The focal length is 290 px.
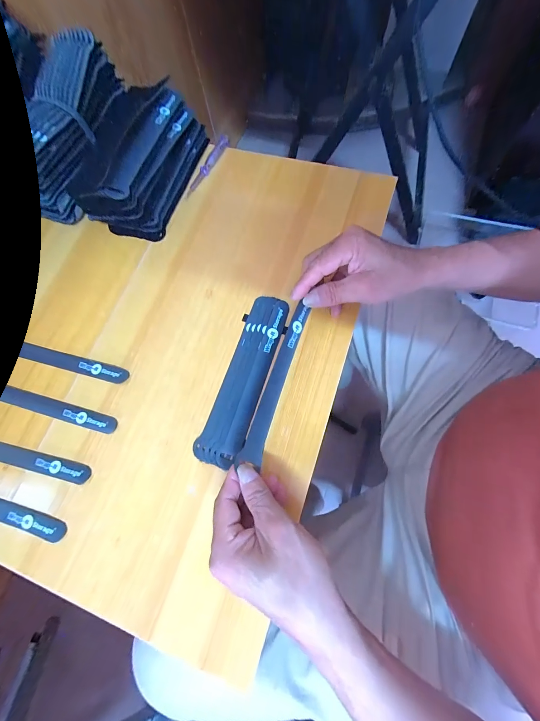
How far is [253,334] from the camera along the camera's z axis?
0.344 meters

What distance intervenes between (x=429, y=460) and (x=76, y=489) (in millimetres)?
411

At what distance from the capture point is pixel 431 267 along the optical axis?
0.284 metres

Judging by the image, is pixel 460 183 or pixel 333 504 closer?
pixel 333 504

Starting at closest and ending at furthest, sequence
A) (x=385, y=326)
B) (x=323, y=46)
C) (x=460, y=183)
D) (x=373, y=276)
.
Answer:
(x=373, y=276) → (x=385, y=326) → (x=323, y=46) → (x=460, y=183)

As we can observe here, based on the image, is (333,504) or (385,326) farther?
(333,504)

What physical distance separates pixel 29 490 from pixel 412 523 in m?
0.428

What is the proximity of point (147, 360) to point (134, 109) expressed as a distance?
33.4cm

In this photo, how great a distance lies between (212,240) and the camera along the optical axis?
41.1 centimetres

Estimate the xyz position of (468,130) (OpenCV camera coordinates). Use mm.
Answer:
(481, -555, 699)

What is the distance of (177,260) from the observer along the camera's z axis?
0.390 m

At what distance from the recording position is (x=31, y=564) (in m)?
0.292

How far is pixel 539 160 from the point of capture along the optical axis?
75.6 cm

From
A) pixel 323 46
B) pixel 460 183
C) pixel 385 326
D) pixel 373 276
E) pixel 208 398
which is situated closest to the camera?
pixel 373 276

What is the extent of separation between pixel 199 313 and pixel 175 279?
0.200ft

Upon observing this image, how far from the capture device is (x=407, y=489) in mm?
354

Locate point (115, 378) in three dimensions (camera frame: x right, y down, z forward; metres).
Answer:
(-0.184, 0.022, 0.343)

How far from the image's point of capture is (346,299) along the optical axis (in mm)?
294

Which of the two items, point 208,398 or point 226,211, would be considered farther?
point 226,211

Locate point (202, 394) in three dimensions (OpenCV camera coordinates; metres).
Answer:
(-0.077, 0.039, 0.332)

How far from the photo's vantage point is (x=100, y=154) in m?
0.367

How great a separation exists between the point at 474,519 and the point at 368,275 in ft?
0.760

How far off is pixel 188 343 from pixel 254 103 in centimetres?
90.0
